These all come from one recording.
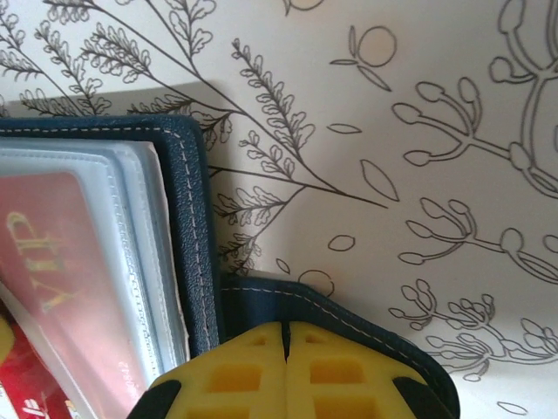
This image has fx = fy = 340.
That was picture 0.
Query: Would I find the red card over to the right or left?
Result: left
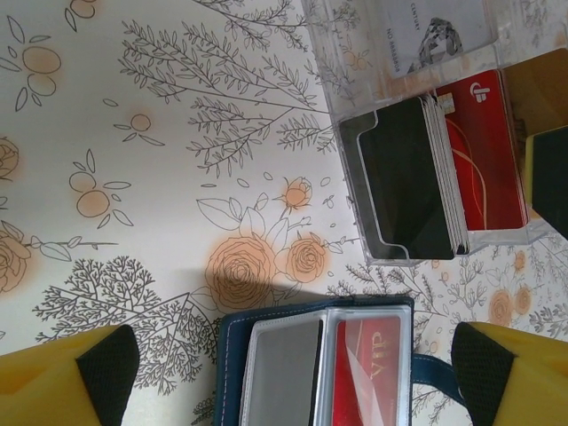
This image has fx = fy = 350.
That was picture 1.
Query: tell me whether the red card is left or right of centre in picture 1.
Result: right
